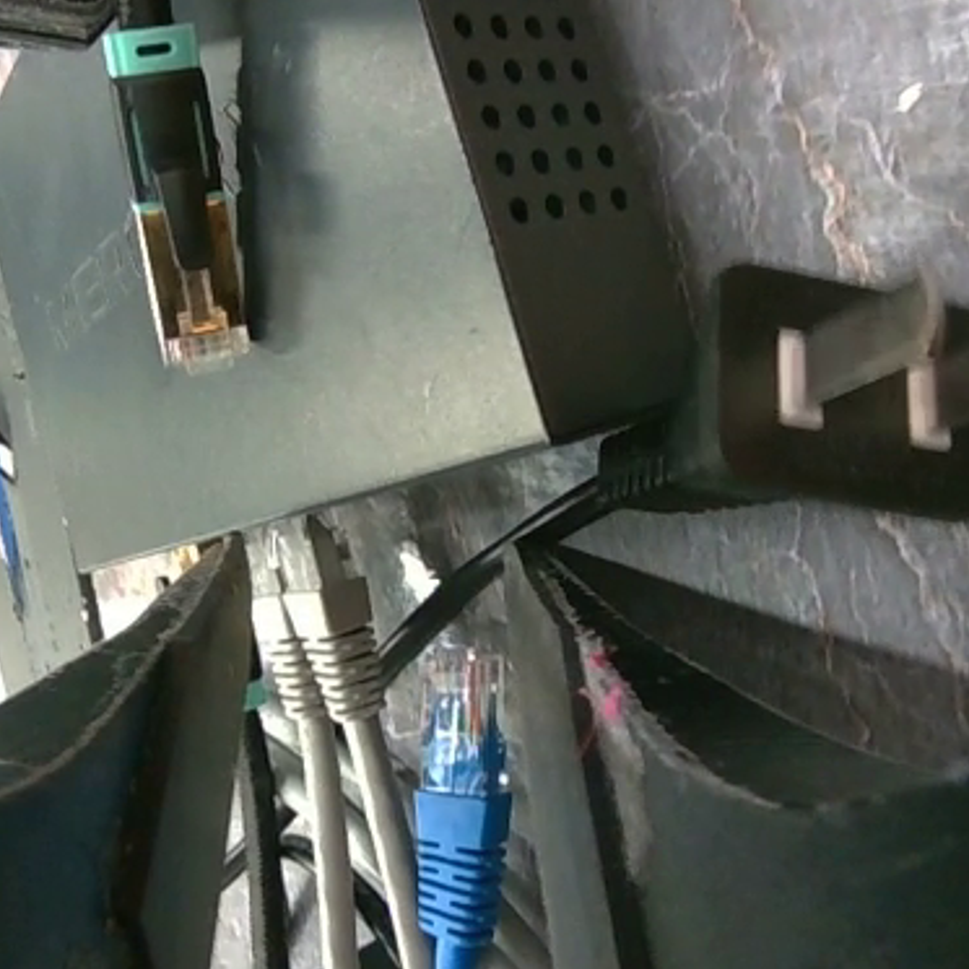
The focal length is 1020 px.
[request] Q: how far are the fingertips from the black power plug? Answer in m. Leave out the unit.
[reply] 0.078
